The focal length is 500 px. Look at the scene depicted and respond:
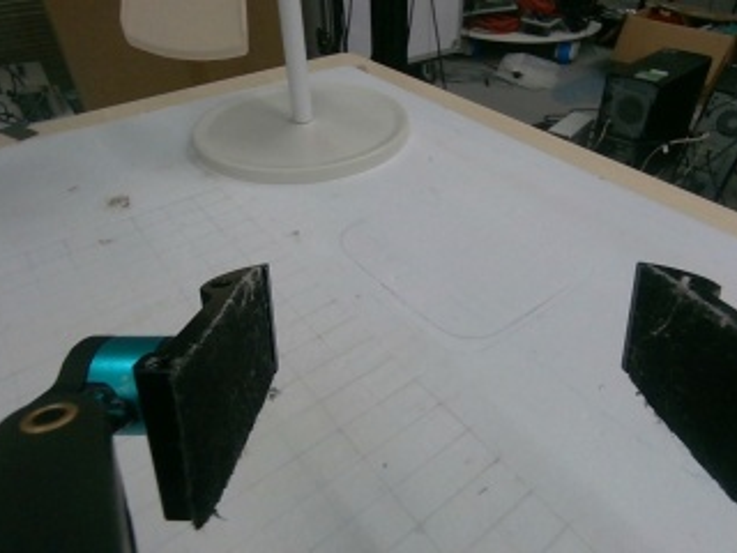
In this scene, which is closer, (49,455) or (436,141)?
(49,455)

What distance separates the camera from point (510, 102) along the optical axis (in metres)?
2.236

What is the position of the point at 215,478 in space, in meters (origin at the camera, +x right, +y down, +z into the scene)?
(-0.023, 0.030, 0.077)

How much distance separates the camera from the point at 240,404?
87 millimetres

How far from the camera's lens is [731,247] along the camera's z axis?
33.6 cm

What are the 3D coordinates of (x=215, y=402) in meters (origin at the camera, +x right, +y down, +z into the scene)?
(-0.023, 0.019, 0.078)

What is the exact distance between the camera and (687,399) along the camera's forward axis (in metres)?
0.080

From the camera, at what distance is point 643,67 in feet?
4.861

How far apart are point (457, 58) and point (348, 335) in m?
2.805

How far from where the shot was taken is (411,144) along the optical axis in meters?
0.478

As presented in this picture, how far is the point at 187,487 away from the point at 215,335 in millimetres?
22

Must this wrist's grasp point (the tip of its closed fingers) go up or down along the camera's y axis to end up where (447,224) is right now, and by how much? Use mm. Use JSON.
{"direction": "up", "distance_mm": 45}

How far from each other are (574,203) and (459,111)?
9.15 inches

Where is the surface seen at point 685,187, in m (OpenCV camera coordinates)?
(1.005, -0.282, 1.521)

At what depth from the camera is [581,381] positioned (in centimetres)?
25.6

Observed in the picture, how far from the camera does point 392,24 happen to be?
1.398 m

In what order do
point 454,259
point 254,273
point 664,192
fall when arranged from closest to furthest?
1. point 254,273
2. point 454,259
3. point 664,192

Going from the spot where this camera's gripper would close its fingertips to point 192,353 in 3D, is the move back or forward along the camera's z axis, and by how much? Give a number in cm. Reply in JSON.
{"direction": "back", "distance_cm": 4.0}

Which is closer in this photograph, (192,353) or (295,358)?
(192,353)

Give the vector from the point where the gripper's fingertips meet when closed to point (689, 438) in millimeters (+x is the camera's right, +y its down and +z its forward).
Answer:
(38, 21, -31)

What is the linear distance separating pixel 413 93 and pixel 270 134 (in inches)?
8.87

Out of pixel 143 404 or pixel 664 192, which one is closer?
pixel 143 404

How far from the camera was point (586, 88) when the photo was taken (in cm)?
234.8

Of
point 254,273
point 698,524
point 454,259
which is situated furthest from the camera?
point 454,259

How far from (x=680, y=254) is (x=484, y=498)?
9.18 inches

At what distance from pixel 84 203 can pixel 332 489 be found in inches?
12.86

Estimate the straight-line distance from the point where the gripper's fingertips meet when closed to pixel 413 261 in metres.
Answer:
0.227
